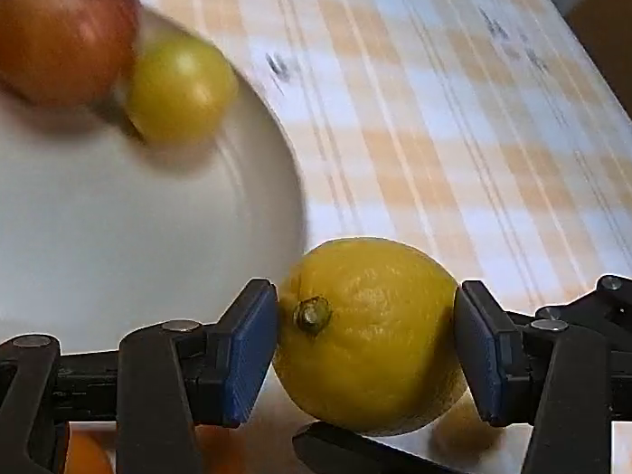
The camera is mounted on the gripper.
Camera distance of the yellow lemon at [363, 346]? Answer in centimetres. Leave out the unit.
14.4
Estimate the yellow-green fruit at [183, 81]'s real width, not how big it looks in the image. Answer in centimetres. Leave out the unit.
4.5
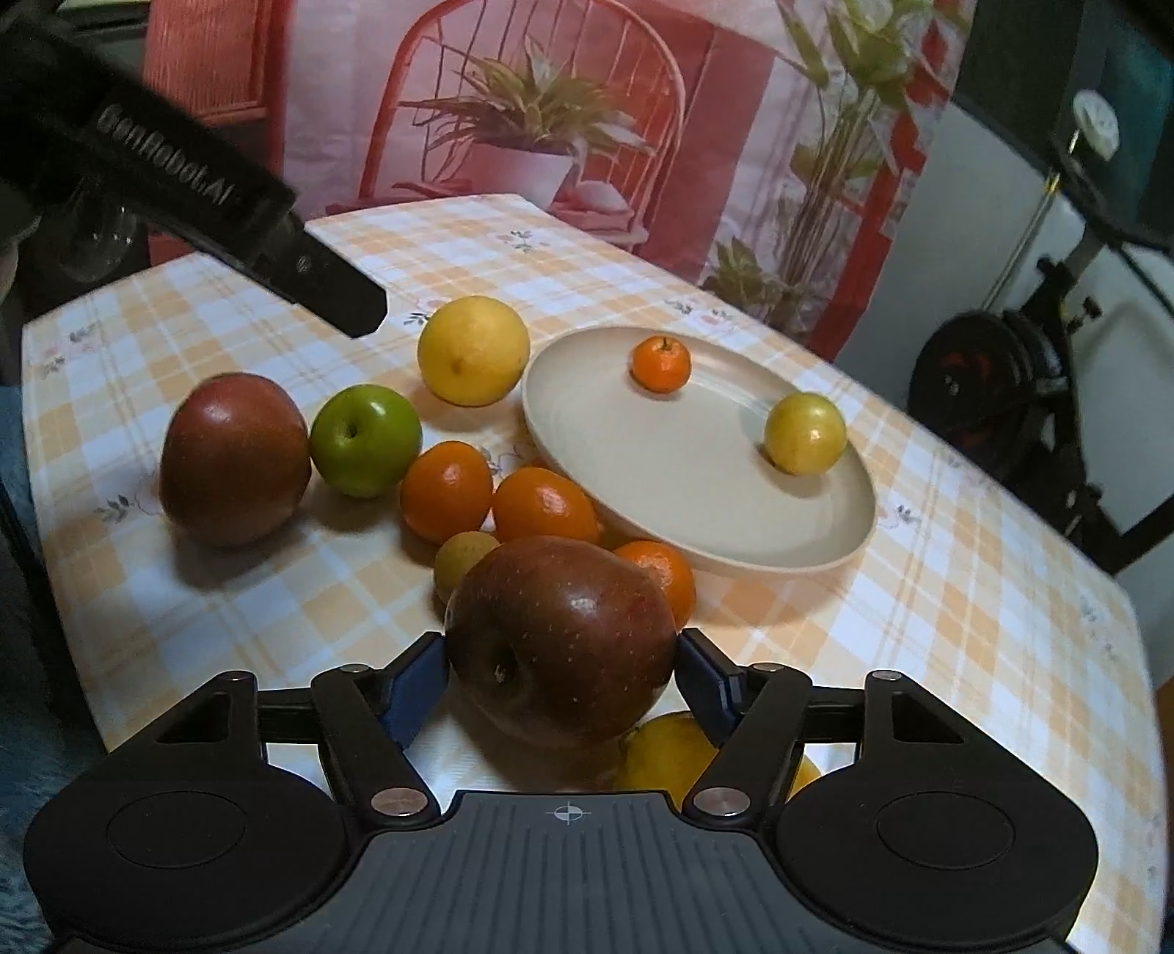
Camera distance of the dark red apple at [560, 637]? Answer in centimetres. Leave out the unit.
11.5
Estimate the dark red apple at [560, 637]'s real width, not how big it looks in the image. Answer in centimetres. Leave out the unit.
5.5
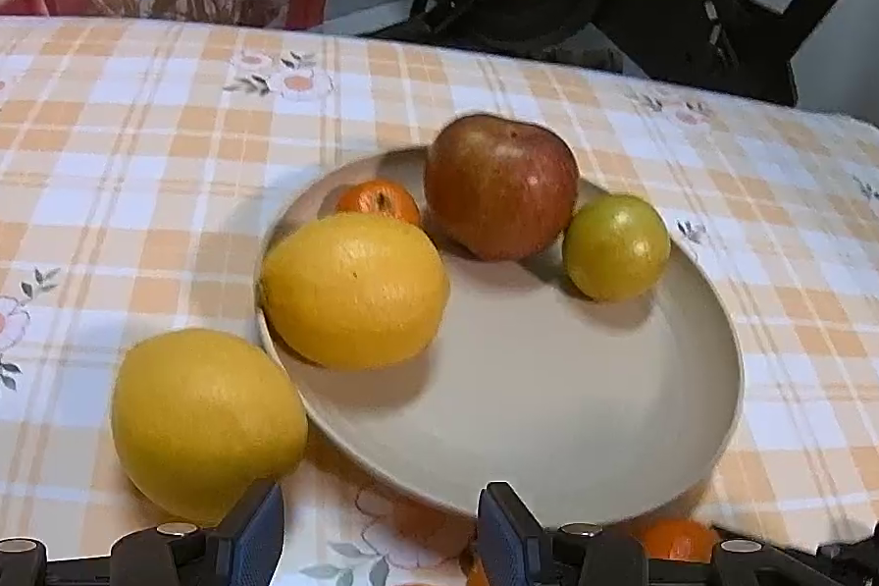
Camera distance of the lemon at [204, 414]? Answer in centimetres. Leave out the unit.
19.4
Estimate the red apple at [498, 180]'s real width, not how big it looks in the image. Answer in centimetres. Leave out the unit.
6.3
